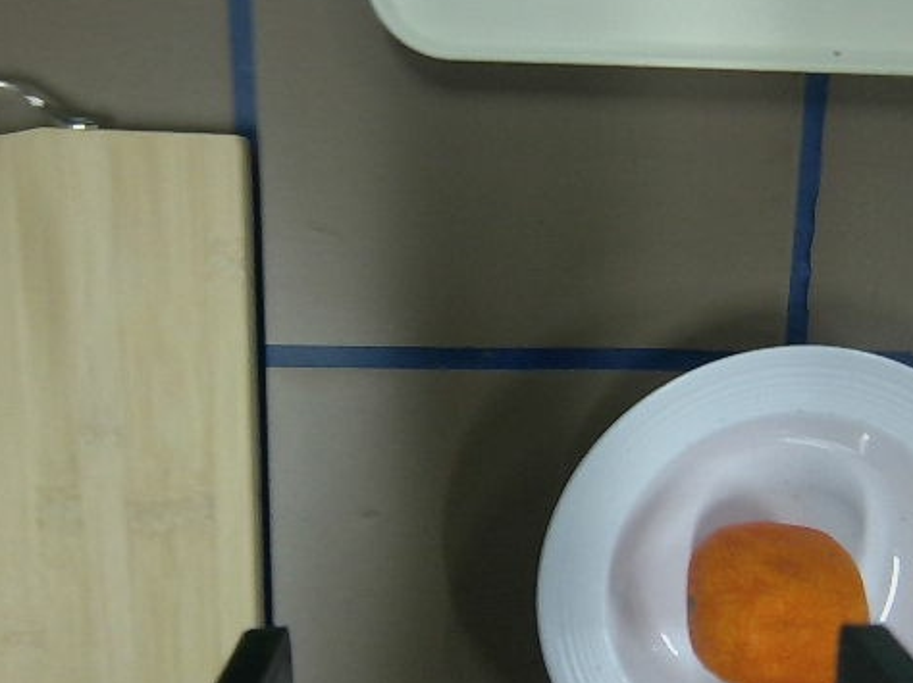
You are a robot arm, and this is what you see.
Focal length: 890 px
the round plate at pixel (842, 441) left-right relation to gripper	right
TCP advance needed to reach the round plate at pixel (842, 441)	241 mm
